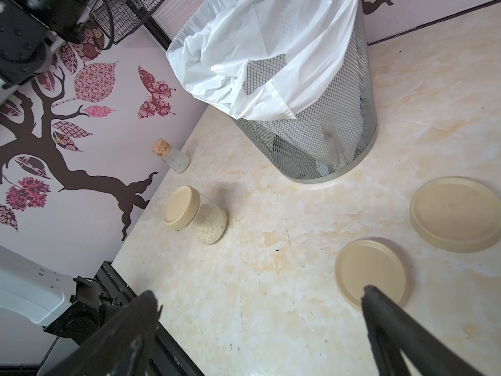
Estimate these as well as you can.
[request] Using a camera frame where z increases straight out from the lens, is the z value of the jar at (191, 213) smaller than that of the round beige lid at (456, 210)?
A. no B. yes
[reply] A
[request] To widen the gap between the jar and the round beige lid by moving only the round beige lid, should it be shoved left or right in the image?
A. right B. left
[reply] A
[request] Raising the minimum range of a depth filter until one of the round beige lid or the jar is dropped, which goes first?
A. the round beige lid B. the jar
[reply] A
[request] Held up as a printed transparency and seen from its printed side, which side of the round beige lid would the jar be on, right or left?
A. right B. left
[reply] B
